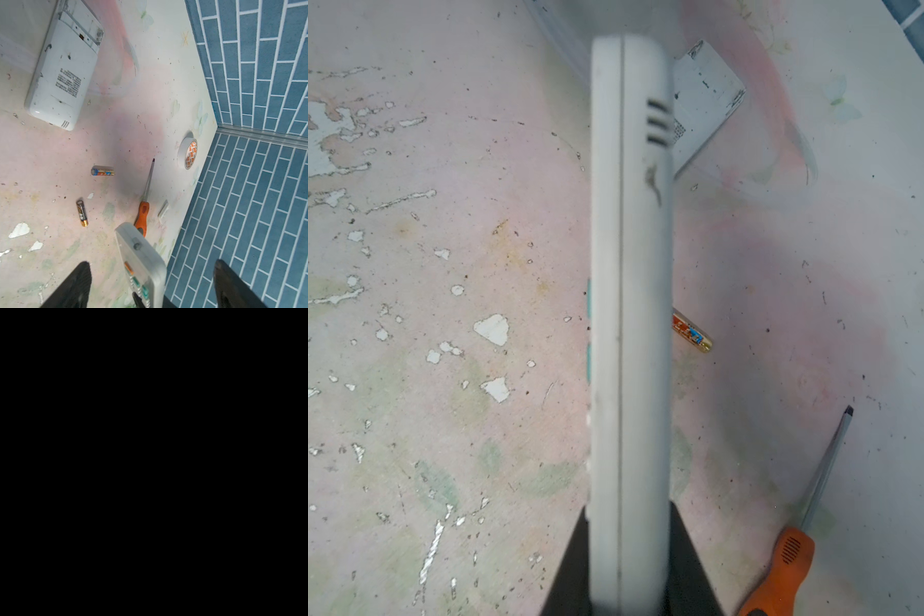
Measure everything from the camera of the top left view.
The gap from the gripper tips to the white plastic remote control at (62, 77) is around 0.198 meters.
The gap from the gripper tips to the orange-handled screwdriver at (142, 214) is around 0.321 meters.
